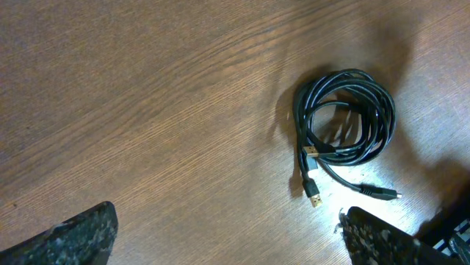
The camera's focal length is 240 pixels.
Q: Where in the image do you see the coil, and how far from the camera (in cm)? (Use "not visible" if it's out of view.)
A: x=345, y=118, 30.7 centimeters
